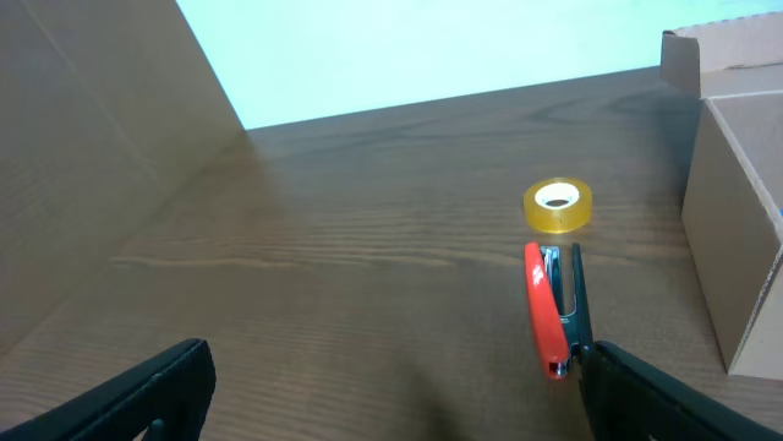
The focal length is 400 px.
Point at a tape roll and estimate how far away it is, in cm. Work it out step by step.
Pixel: (558, 200)
Edges: (524, 205), (591, 205)
Size in pixels = 591 − 524 = 67 px
Physical size ≈ 5.3 cm
Depth = focal length × physical size ÷ size in pixels = 400 × 5.3 ÷ 67 = 31.6 cm
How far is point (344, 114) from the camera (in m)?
0.678
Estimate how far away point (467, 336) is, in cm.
27.7
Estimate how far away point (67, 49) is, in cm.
47.7
